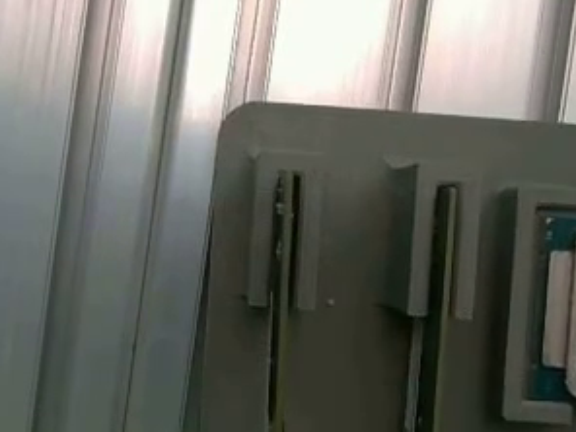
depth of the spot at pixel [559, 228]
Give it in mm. 191 millimeters
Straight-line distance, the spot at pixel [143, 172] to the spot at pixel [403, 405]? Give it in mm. 91 millimeters
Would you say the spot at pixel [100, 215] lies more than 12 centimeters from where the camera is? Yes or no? yes
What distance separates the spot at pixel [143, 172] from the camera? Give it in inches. 7.9 inches
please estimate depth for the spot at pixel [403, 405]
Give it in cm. 19.7 centimeters
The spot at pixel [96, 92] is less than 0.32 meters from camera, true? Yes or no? yes
